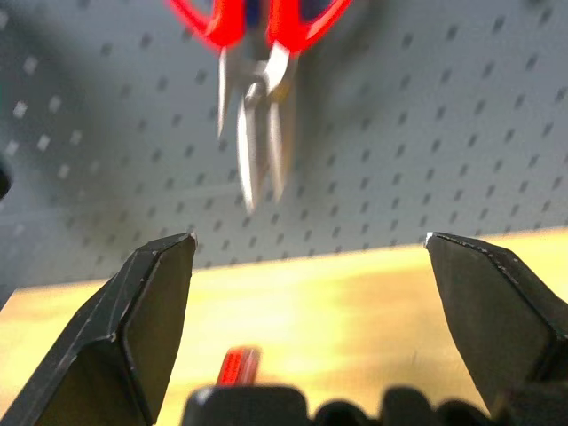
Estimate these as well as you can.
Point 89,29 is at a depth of 19 centimetres.
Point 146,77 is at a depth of 21 centimetres.
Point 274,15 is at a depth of 13 centimetres.
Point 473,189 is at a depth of 26 centimetres.
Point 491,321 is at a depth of 8 centimetres.
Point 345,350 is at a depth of 25 centimetres.
